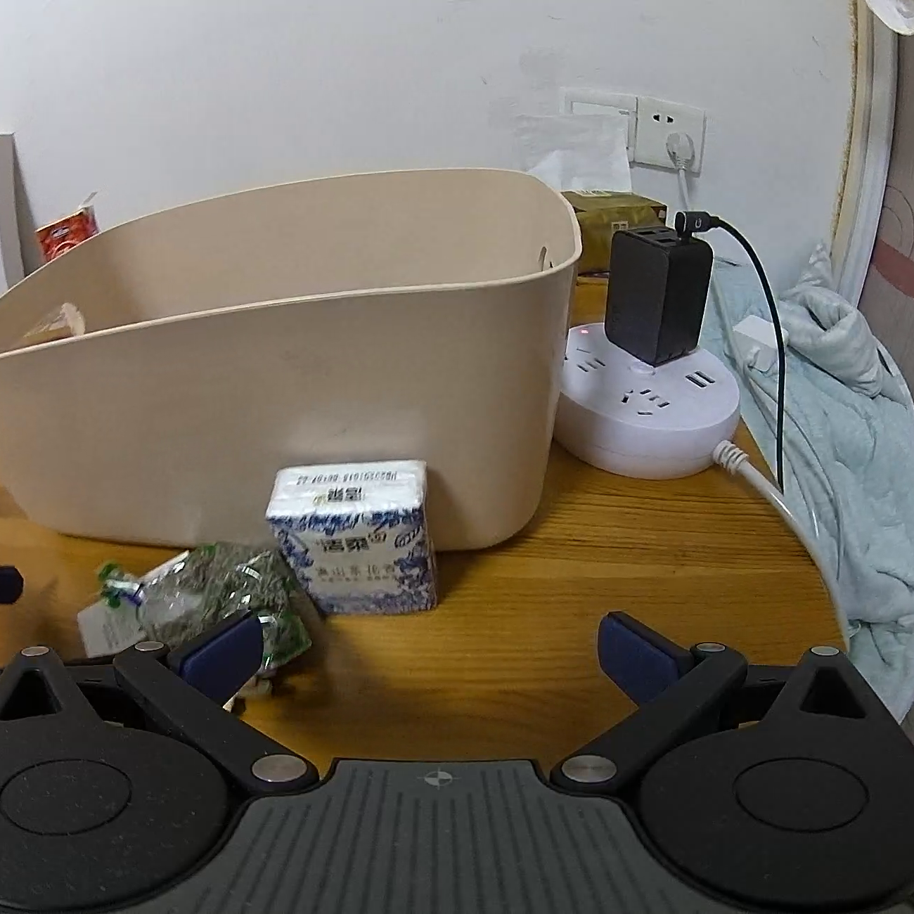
Q: Which sideways nudge to the blue-and-white tissue pack is the risky one with the round white power strip nearby, left or right from the camera's view?
A: Right
Q: Say someone nudges the round white power strip straight away from the middle of the picture. Would it slide left or right?
A: Right
Q: If the image is rotated 180 degrees, which side of the blue-and-white tissue pack does the black charger end up on: right or left?
A: Left
Q: If one arm comes in from the left edge of the photo and another from the right, which arm is nearer to the light blue cloth at [865, 435], left or right?
A: Right
Q: If a crop mistakenly cut the black charger out of the photo, which half was removed, left or right?
A: Right
Q: Dragging both straight at the camera, does the round white power strip reach it after the blue-and-white tissue pack?
A: Yes
